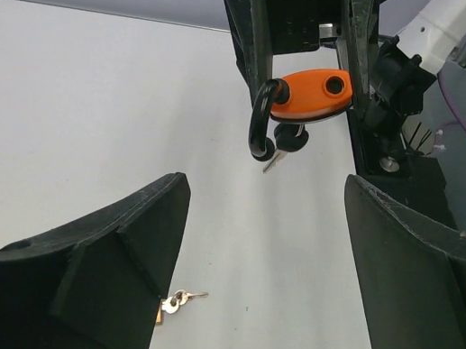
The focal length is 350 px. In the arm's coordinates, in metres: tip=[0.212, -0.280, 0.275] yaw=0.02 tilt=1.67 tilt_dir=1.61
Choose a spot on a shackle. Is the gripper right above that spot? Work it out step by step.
Shackle: pixel (260, 115)
Going straight down, the gripper lands at: (265, 179)
Offset right in the image ≈ -0.006 m
Offset up in the image ≈ 0.010 m
Image right, in the arm's axes = (cos(yaw), sin(yaw)) = (cos(0.02), sin(0.02)) = (1.000, 0.020)
Image up, in the arm's axes = (-sin(yaw), cos(yaw)) = (-0.020, 1.000)
Move = offset right * image right + offset up * image up = -0.006 * (1.000, 0.020) + 0.010 * (-0.020, 1.000) = (-0.006, 0.010) m
Target = tip + move = (0.212, -0.280) + (-0.006, 0.010) = (0.206, -0.270) m
Distance to move = sqrt((-0.006)^2 + 0.010^2) = 0.012 m
Lined up (within 0.02 m)? 0.012 < 0.02, so yes
